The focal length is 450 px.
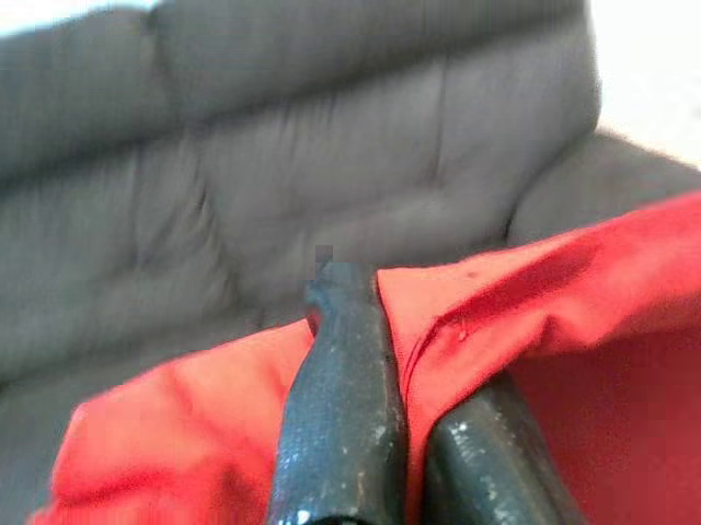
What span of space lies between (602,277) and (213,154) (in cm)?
73.2

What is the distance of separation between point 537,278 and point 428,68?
718 mm

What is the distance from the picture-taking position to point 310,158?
71.3 cm

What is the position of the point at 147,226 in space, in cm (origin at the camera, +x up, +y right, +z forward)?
(5.8, -33.5, 71.9)

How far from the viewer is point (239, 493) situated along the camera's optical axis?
7.2cm

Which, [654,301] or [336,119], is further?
[336,119]

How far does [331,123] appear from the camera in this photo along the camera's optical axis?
27.87 inches

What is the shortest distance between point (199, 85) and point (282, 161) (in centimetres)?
16.6

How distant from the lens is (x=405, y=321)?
0.214 ft

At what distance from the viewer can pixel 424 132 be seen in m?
0.713

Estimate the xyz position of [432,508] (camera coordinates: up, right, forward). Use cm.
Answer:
(-3.0, 0.9, 5.4)

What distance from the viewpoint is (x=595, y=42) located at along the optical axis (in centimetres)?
75.7

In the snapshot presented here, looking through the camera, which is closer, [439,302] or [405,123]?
[439,302]

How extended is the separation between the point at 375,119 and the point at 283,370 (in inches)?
26.16

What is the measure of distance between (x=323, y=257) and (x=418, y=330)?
0.681 metres

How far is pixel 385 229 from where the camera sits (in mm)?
735

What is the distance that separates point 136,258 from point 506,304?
2.492ft

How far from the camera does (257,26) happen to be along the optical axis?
2.119ft

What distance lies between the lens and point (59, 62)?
2.085 feet

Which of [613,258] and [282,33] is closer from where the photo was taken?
[613,258]

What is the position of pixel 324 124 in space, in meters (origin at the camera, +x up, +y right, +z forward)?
(0.221, -0.048, 0.708)
